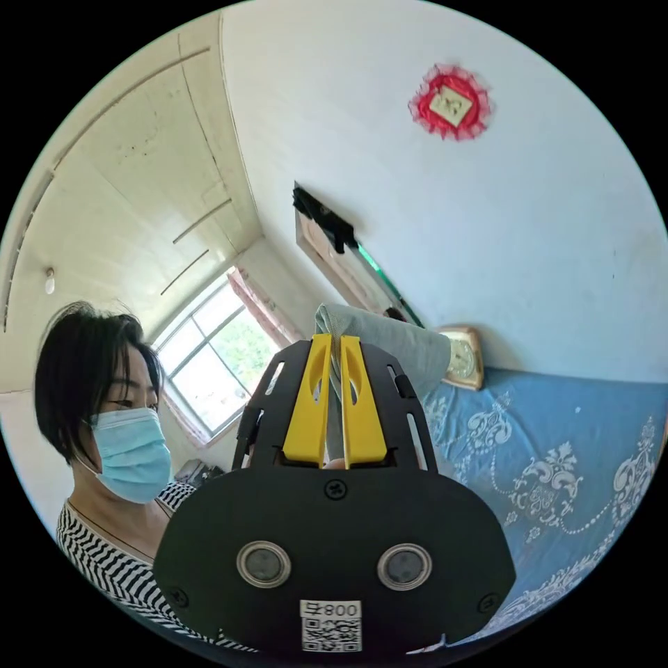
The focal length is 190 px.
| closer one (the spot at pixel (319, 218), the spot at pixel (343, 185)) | The spot at pixel (343, 185). |
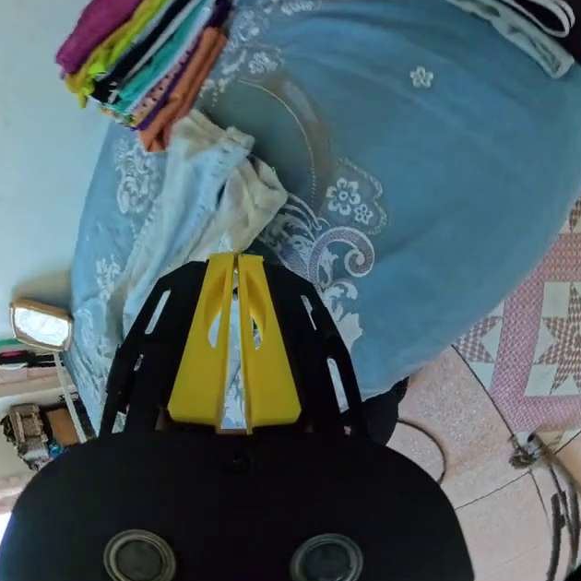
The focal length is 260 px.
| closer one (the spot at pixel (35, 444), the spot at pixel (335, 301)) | The spot at pixel (335, 301). |
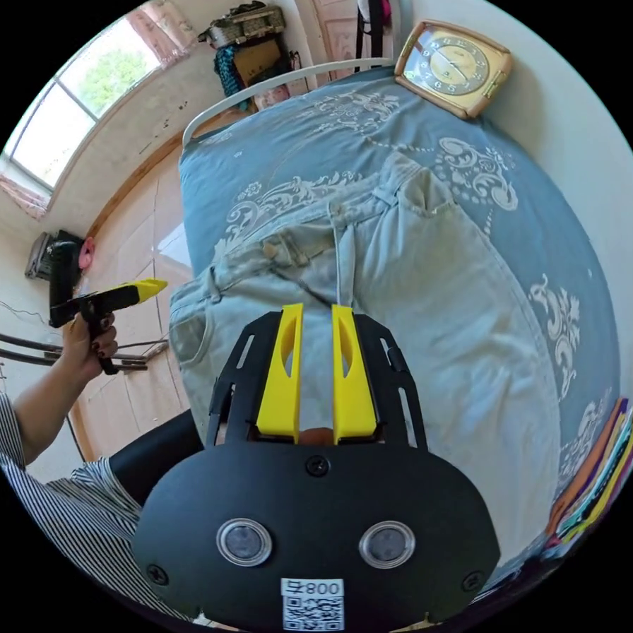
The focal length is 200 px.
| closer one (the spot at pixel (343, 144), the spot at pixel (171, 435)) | The spot at pixel (171, 435). |
